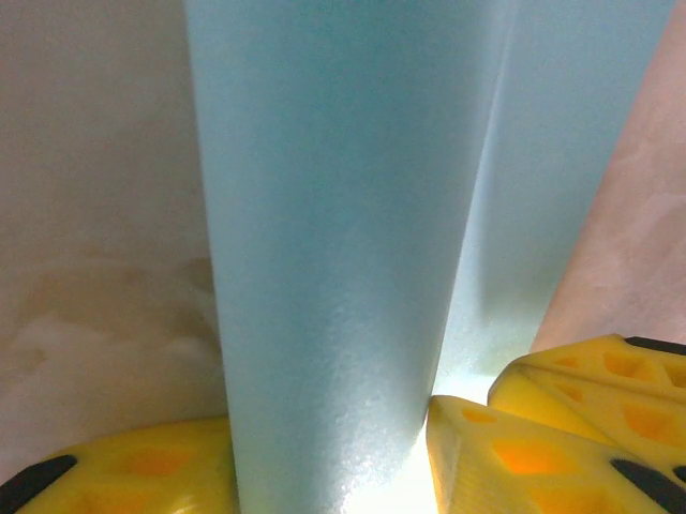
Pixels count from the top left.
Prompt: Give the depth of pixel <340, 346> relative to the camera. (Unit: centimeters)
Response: 6.3 centimeters

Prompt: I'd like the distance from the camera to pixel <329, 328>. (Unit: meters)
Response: 0.061 meters

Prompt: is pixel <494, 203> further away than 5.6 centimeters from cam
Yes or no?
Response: Yes

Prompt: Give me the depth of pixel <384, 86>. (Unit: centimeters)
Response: 4.7 centimeters

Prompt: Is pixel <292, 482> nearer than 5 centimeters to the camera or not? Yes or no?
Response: No

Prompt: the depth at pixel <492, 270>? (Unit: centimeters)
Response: 10.0 centimeters

